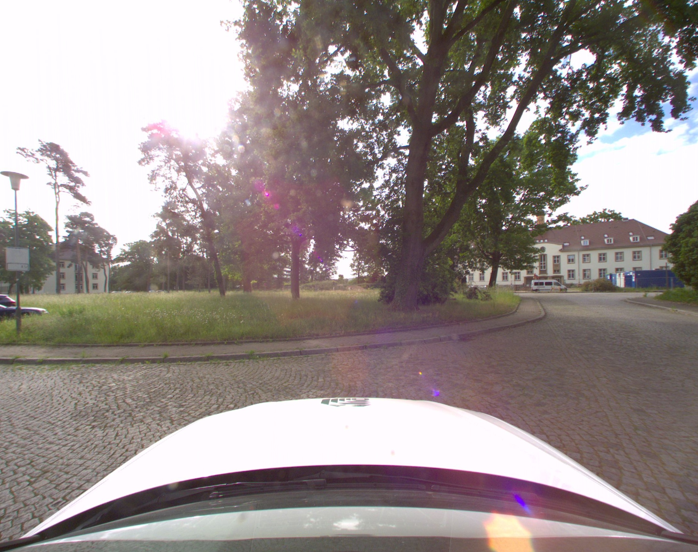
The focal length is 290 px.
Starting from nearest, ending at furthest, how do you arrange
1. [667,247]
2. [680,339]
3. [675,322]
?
[680,339], [675,322], [667,247]

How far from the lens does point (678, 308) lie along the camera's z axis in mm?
16644

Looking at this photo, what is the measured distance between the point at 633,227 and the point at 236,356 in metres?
98.6

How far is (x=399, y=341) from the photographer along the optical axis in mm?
8444

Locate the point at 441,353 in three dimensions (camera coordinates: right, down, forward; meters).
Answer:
(2.19, 1.83, 6.99)

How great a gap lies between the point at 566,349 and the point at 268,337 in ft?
25.3

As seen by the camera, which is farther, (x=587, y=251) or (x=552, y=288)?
(x=587, y=251)

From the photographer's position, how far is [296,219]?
908cm

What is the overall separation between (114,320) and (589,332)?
15655mm

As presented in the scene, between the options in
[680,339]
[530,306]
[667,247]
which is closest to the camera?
[680,339]

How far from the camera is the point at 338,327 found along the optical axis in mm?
9850

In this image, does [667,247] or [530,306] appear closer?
[530,306]

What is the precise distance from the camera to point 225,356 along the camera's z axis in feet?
22.8

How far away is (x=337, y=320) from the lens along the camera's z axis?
11.1 meters

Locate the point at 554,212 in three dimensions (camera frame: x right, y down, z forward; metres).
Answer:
(24.07, -7.30, 35.50)

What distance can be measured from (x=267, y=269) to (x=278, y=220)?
30.9 m

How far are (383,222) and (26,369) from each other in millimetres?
11993

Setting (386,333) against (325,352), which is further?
(386,333)

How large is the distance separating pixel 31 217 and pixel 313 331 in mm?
82765

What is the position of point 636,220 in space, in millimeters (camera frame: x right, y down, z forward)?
(70524, -13364, 74856)

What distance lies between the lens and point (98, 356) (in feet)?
23.2

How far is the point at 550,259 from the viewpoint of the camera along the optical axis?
255 feet

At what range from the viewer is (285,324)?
980 cm
